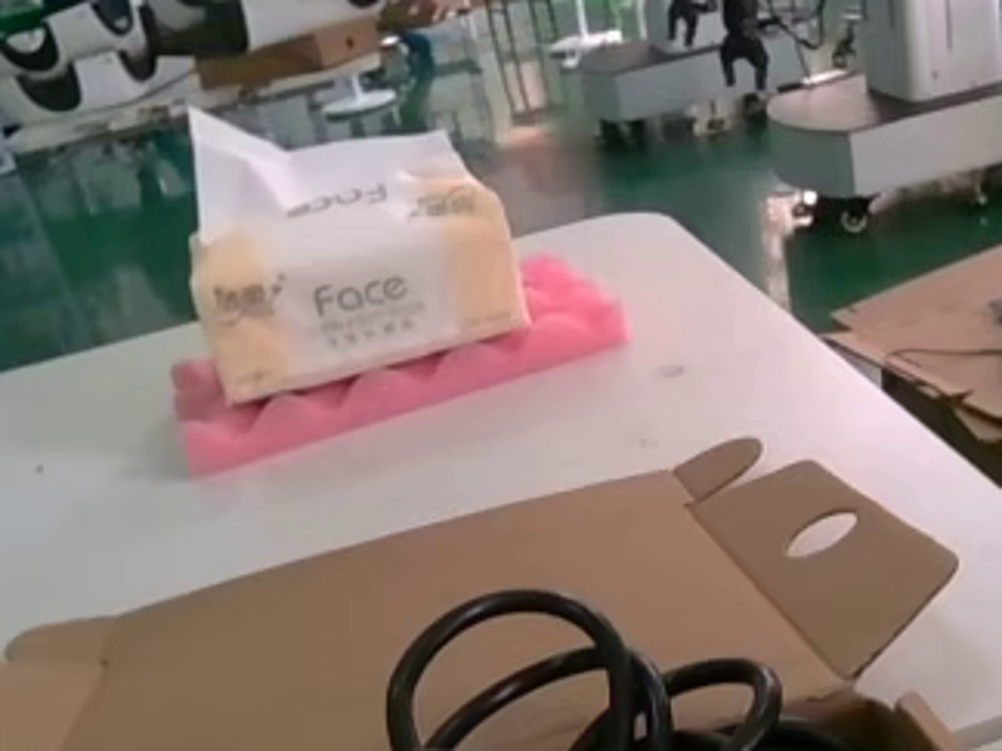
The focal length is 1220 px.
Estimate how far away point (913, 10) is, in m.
2.448
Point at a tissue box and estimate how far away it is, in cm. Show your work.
Pixel: (347, 258)
Edge pixels: (193, 264), (494, 192)
Span in the image = √((494 - 193)² + (264 - 192)²) = 309 px
Real span ≈ 15.0 cm
Distance from the camera = focal length · real span / span in the image = 1220 · 15.0 / 309 = 59.2 cm
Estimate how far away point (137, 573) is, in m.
0.535
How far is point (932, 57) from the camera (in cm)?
249.8
